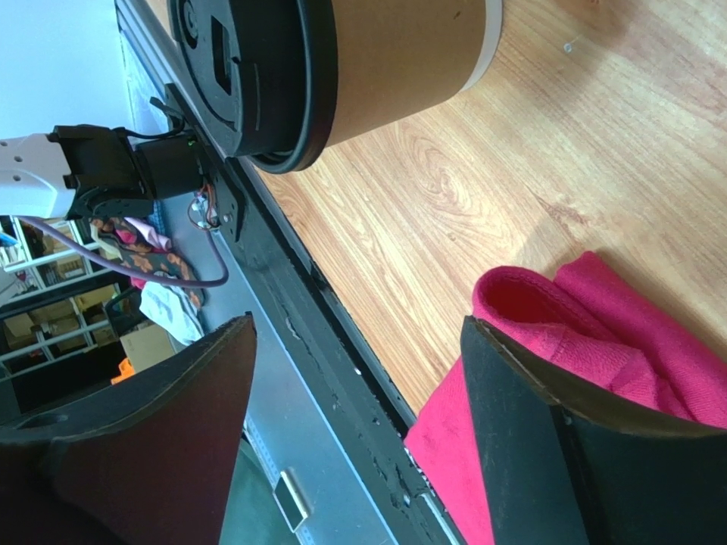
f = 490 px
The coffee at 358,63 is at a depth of 14 cm.
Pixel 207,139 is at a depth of 51 cm.
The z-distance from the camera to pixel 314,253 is 40 cm.
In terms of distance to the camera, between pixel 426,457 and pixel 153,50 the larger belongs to pixel 153,50.
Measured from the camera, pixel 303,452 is 61 cm away.
